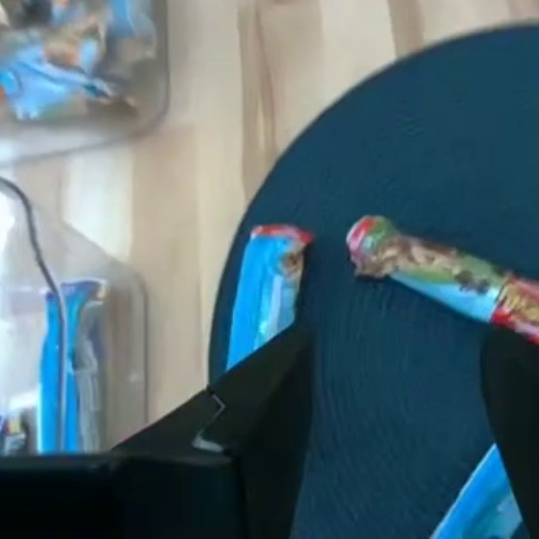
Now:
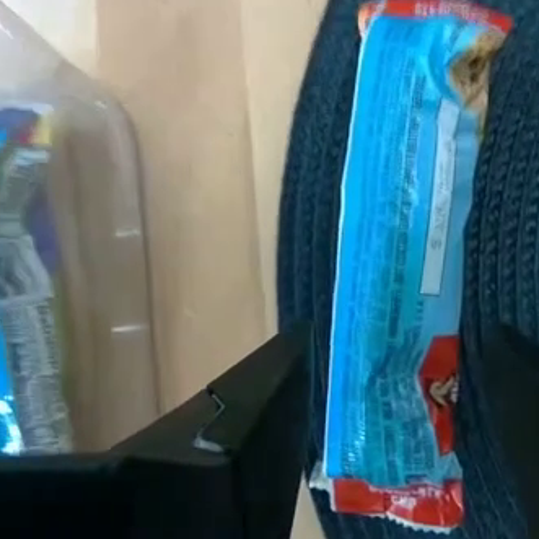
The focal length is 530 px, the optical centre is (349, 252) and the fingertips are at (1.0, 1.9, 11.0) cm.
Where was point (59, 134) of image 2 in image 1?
[108, 294]
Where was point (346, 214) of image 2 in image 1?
[234, 324]
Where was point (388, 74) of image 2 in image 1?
[255, 262]
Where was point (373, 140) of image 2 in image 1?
[246, 292]
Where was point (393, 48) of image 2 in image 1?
[257, 250]
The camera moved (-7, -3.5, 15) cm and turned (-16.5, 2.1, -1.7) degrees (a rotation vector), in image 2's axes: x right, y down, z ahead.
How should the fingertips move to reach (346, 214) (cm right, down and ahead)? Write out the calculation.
In image 1: (234, 324)
Lens distortion: small
Without the rotation = (234, 324) rotated by (16.5, -2.1, 1.7) degrees = (213, 166)
Disparity in x = 213 - 346 = -133 px
Pixels from centre = 213 - 349 = -136 px
Depth = (focal length * move right - pixels from centre * move ahead) / disparity = (530 * (-7) - (-136) * 15) / (-133) = (-3710 - (-2040)) / (-133) = -1670 / (-133) = 12.6 cm
Right of the camera = (x - centre x) * depth / focal length = (346 - 349) * 12.6 / 530 = -0.1 cm
Down from the camera = (y - centre y) * depth / focal length = (214 - 252) * 12.6 / 530 = -0.9 cm
Offset = (right, down, depth) - fingertips = (-0.1, -0.9, 12.6) - (1.0, 1.9, 11.0) = (-1.1, -2.8, 1.6) cm
Between the fingers? no
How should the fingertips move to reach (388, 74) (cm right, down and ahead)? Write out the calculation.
In image 1: (255, 262)
Lens distortion: small
Without the rotation = (255, 262) rotated by (16.5, -2.1, 1.7) degrees = (233, 102)
Disparity in x = 233 - 388 = -155 px
Pixels from centre = 233 - 349 = -116 px
Depth = (focal length * move right - pixels from centre * move ahead) / disparity = (530 * (-7) - (-116) * 15) / (-155) = (-3710 - (-1740)) / (-155) = -1970 / (-155) = 12.7 cm
Right of the camera = (x - centre x) * depth / focal length = (388 - 349) * 12.7 / 530 = 0.9 cm
Down from the camera = (y - centre y) * depth / focal length = (74 - 252) * 12.7 / 530 = -4.3 cm
Offset = (right, down, depth) - fingertips = (0.9, -4.3, 12.7) - (1.0, 1.9, 11.0) = (-0.1, -6.2, 1.7) cm
Between the fingers? no
